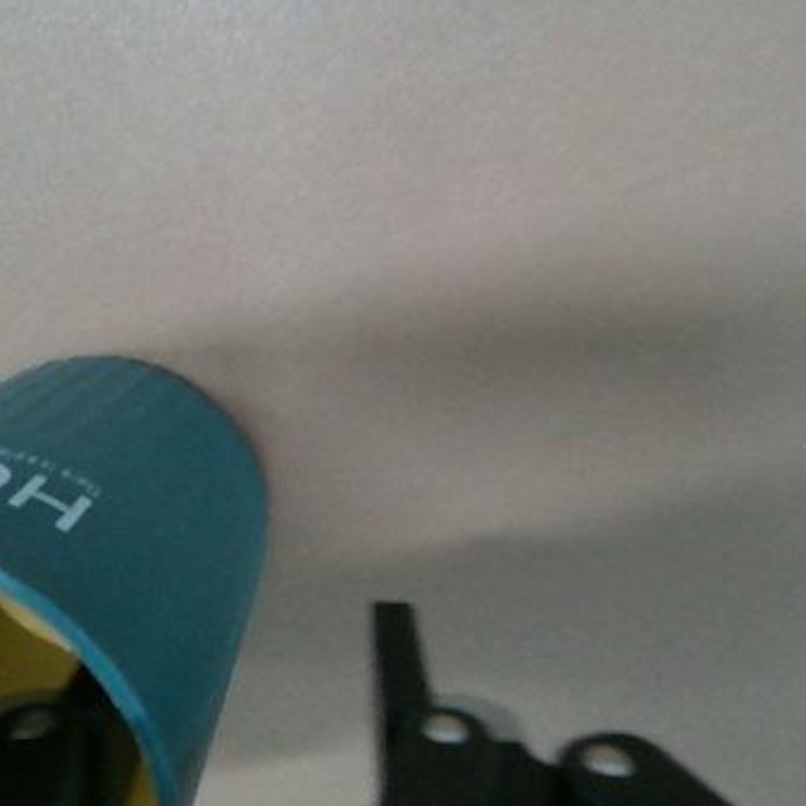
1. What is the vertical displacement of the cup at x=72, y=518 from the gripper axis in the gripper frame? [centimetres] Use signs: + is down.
-3
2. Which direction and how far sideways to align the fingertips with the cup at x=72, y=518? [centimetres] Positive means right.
-3
